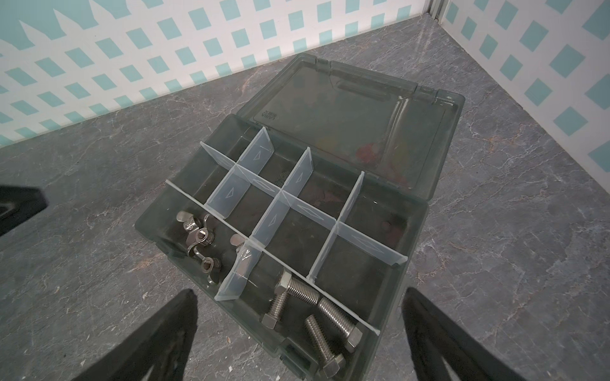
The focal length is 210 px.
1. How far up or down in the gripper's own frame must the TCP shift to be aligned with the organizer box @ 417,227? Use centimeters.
5.2 cm down
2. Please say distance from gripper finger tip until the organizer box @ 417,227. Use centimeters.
17.9 cm
